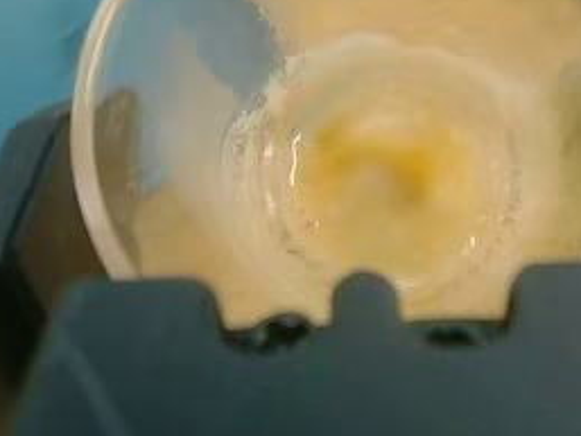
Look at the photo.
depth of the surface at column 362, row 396 51 millimetres
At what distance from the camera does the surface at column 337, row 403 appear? 51 millimetres
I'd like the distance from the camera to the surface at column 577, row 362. 50 millimetres
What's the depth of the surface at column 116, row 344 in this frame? 57 millimetres
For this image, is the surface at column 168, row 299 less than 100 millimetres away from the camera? yes
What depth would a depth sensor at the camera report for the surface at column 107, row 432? 51 millimetres
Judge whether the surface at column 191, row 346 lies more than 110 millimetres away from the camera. no
